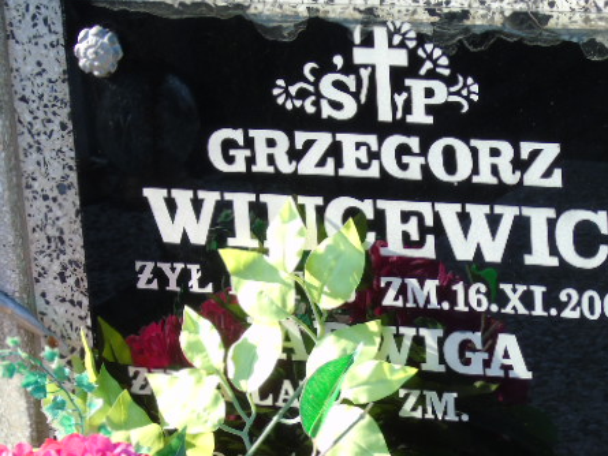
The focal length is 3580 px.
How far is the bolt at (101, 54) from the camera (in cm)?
253.9
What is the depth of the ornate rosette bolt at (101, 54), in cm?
253.9
